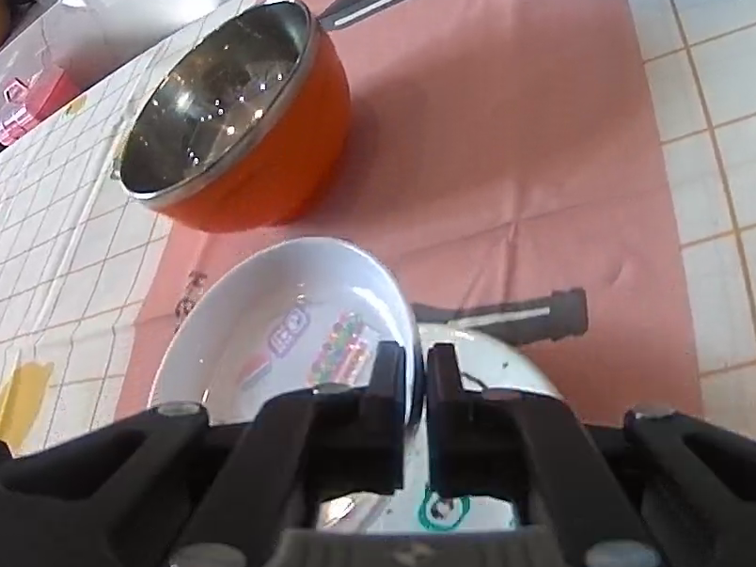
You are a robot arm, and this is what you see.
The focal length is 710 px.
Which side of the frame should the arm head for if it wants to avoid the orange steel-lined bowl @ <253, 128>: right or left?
right
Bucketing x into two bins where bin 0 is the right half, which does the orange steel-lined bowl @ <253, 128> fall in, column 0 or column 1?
column 1
